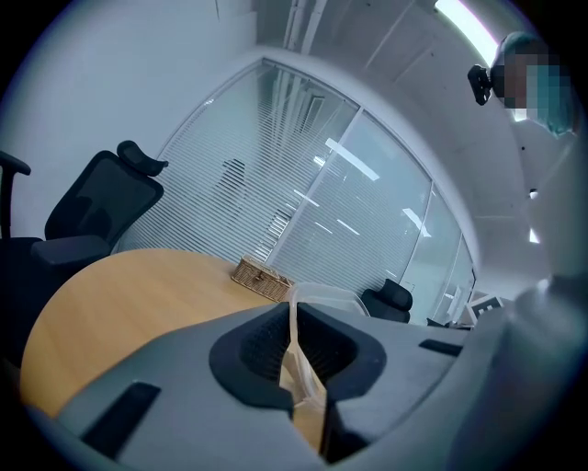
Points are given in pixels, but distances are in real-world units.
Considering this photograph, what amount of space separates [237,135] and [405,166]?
1530 mm

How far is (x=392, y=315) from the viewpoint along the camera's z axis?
0.921 m

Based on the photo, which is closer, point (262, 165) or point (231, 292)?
point (231, 292)

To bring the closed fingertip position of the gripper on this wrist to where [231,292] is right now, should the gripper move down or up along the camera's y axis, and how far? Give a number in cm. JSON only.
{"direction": "down", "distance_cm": 14.4}

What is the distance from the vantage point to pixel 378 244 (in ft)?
3.337

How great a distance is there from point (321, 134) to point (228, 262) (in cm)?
109.2

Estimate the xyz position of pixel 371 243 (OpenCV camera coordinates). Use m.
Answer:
(0.610, 0.062, 1.005)

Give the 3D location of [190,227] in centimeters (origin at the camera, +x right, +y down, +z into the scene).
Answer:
(-66.2, -5.0, 77.2)

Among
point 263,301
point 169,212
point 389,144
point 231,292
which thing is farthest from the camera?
point 389,144

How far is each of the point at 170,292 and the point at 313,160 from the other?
103.2cm

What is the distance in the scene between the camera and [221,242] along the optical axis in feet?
2.655

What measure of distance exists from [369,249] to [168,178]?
1572 mm

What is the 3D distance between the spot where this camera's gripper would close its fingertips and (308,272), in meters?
0.834

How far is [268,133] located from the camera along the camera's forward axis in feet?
2.787

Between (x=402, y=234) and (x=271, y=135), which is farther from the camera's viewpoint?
(x=402, y=234)

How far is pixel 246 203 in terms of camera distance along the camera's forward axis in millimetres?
835

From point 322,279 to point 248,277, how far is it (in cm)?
57.1

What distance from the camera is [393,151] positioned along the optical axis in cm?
105.0

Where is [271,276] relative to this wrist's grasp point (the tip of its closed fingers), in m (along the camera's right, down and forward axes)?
(-0.101, 0.117, 0.449)

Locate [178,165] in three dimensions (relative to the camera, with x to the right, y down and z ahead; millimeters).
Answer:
(-803, -492, 744)

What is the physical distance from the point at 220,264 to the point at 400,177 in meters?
1.571

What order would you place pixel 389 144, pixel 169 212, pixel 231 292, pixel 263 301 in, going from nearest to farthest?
pixel 231 292, pixel 263 301, pixel 169 212, pixel 389 144

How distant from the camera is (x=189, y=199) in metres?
0.768

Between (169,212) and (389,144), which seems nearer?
(169,212)

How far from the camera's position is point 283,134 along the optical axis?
86.8cm

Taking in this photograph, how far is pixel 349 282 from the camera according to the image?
976 mm

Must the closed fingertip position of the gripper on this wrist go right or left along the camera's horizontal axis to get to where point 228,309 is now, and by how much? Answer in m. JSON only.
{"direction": "left", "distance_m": 0.191}
